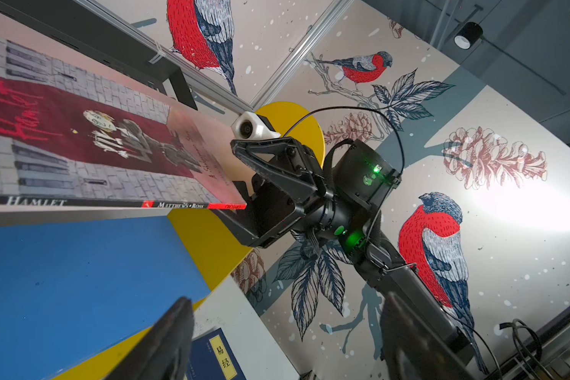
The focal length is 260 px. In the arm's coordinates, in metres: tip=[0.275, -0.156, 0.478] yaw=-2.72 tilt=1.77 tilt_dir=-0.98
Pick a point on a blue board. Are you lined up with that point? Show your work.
Blue board: pixel (34, 296)
Where the gripper would land if lowered straight down: below the image
Offset right in the image ≈ -0.137 m
Offset up in the image ≈ 0.205 m
Image right, in the arm's axes = (cos(yaw), sin(yaw)) = (cos(-2.72), sin(-2.72)) = (-0.912, -0.409)
Image up, in the arm's axes = (-sin(yaw), cos(yaw)) = (0.409, -0.912)
Move = offset right · image right + offset up · image up = -0.137 · (-0.912, -0.409) + 0.205 · (0.409, -0.912) = (0.209, -0.131) m
Goal = tip + move = (0.275, -0.156) + (0.209, -0.131) = (0.484, -0.287) m
Distance to move = √(0.209² + (-0.131)²) = 0.247 m
Lined up (within 0.02 m)? 0.247 ≥ 0.02, so no
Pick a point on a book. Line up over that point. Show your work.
Book: pixel (36, 132)
Where the gripper would land if lowered straight down: below the image
Offset right in the image ≈ -0.146 m
Offset up in the image ≈ 0.073 m
Image right, in the arm's axes = (cos(yaw), sin(yaw)) = (cos(-2.72), sin(-2.72)) = (-0.912, -0.409)
Image up, in the arm's axes = (-sin(yaw), cos(yaw)) = (0.409, -0.912)
Move = offset right · image right + offset up · image up = -0.146 · (-0.912, -0.409) + 0.073 · (0.409, -0.912) = (0.163, -0.007) m
Goal = tip + move = (0.275, -0.156) + (0.163, -0.007) = (0.438, -0.163) m
Distance to move = √(0.163² + (-0.007)²) = 0.163 m
Lined up before the move (within 0.02 m)? 0.163 ≥ 0.02, so no
